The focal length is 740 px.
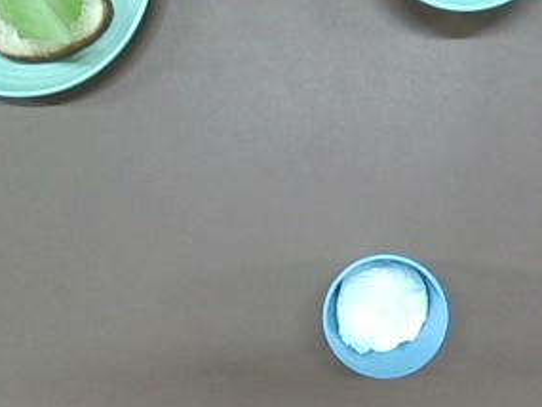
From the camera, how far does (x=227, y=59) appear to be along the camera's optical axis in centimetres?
55.8

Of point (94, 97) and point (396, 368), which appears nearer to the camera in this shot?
point (396, 368)

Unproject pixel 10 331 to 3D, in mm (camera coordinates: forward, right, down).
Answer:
(580, -199, 100)

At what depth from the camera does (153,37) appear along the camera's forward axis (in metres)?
0.564

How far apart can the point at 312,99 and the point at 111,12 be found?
0.509ft

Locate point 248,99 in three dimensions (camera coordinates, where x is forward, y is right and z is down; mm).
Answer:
(557, -15, -74)

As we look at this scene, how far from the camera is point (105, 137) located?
1.867 feet

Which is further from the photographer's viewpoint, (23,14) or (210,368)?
(210,368)

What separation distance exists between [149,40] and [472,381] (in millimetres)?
349

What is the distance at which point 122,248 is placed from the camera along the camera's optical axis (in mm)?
569

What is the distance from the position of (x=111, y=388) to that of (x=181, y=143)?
0.196 meters

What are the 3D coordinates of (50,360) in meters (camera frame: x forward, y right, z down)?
(0.577, -0.169, 0.122)

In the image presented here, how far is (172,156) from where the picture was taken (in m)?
0.564

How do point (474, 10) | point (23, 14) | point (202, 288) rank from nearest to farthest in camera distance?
1. point (474, 10)
2. point (23, 14)
3. point (202, 288)

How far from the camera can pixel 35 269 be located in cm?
57.7

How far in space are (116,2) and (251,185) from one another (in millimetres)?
160

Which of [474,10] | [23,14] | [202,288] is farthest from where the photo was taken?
[202,288]

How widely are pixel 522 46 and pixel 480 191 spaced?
108 mm

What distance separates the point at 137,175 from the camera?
0.567 m

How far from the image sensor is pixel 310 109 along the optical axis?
0.552 m

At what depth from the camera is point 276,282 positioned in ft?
1.828

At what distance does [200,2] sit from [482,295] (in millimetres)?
297

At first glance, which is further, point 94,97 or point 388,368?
point 94,97
